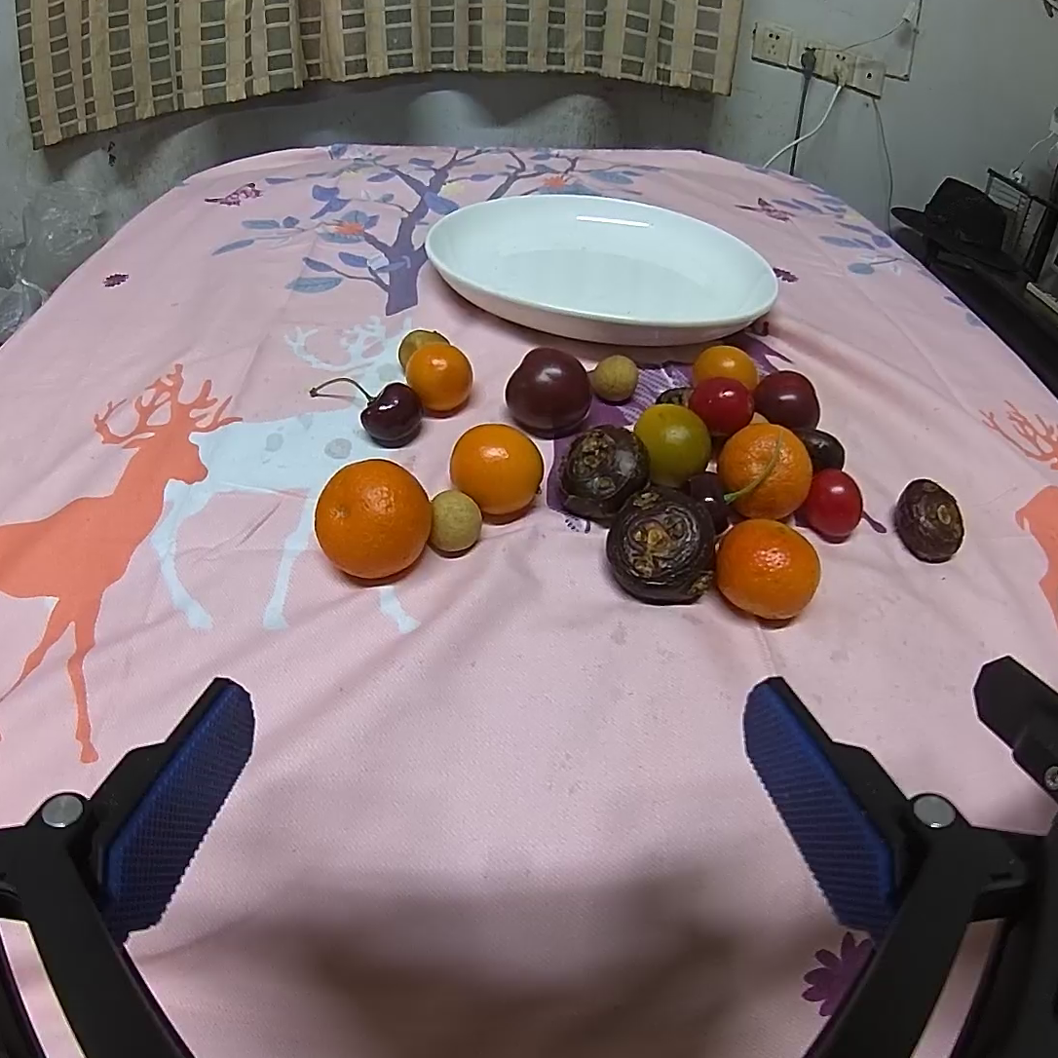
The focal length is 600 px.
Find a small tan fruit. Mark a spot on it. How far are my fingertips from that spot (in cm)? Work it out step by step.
Where the fingertips would meet: at (495, 675), depth ≈ 13.1 cm
Small tan fruit: at (455, 520), depth ≈ 23.6 cm
Ahead = object depth - fingertip depth = 23.6 - 13.1 = 10.5 cm
Right of the fingertips ≈ -1.6 cm
Down from the fingertips ≈ -3.4 cm
Total distance = √(ahead² + right² + down²) = √(10.5² + (-1.6)² + (-3.4)²) = 11.2 cm
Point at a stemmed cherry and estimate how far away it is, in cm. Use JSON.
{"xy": [392, 413], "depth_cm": 28.2}
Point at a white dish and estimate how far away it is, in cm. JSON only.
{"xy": [602, 279], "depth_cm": 41.8}
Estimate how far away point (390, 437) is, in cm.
28.6
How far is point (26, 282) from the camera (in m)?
0.842
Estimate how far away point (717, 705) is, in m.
0.196
